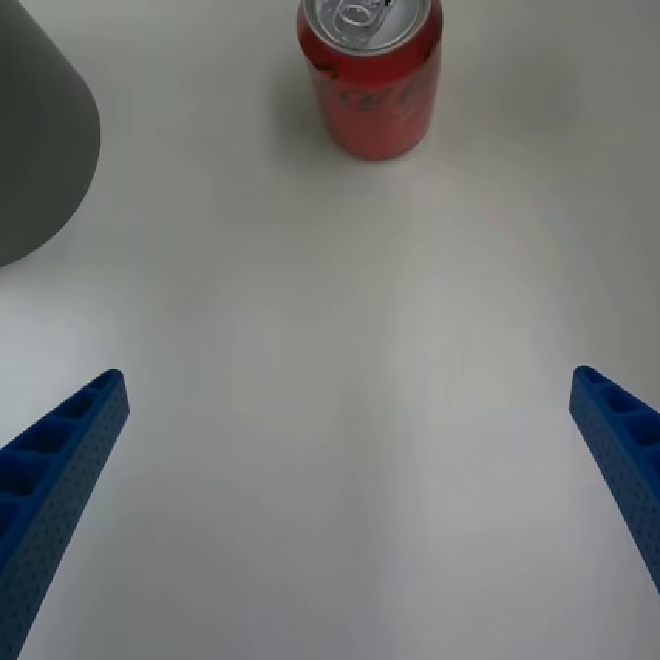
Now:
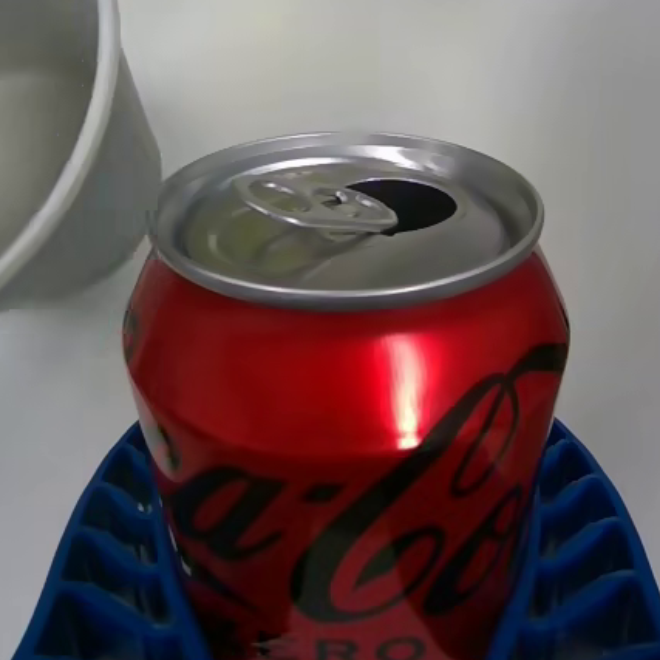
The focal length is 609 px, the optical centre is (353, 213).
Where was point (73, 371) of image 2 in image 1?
[56, 319]
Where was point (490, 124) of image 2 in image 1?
out of view
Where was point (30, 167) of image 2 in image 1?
out of view
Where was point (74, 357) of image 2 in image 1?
[54, 305]
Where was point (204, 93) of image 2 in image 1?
[117, 17]
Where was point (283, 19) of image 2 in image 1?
out of view
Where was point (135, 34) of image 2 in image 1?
out of view
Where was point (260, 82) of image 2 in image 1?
out of view
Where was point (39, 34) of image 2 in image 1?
out of view
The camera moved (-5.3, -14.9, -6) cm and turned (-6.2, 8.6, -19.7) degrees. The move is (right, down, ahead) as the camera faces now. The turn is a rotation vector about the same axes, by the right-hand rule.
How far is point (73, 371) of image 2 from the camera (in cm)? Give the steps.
Match in image 1: (56, 319)
Lens distortion: small
Corrected for the turn = (56, 319) rotated by (6.2, -8.6, 19.7) degrees = (-73, 128)
Parallax in y = 128 - 371 = -243 px
Pixels from centre = 128 - 213 = -85 px
Depth = (focal length * move down - pixels from centre * move ahead) / parallax = (609 * (-14.9) - (-85) * (-6)) / (-243) = (-9074.1 - 510) / (-243) = -9584.1 / (-243) = 39.4 cm
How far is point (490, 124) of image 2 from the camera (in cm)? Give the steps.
Match in image 1: out of view, so can't triangulate
Estimated depth ≈ 45.9 cm
